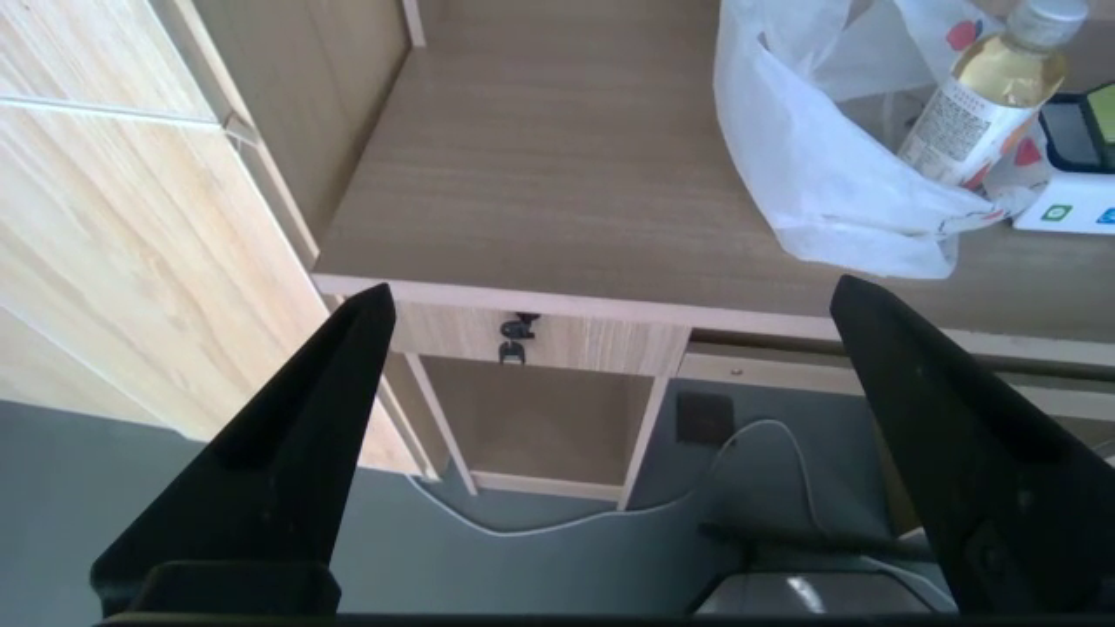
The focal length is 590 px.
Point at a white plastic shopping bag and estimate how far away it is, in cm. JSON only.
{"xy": [861, 216], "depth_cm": 41.0}
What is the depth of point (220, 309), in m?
0.62
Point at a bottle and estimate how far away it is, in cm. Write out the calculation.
Location: (988, 98)
Edge pixels: (960, 56), (1038, 112)
Span in pixels = sqrt((1038 - 960)^2 + (112 - 56)^2) = 96 px
True span: about 6.5 cm
Depth = focal length * true span / span in pixels = 590 * 6.5 / 96 = 39.9 cm
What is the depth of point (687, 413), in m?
1.16
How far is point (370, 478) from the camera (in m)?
1.09
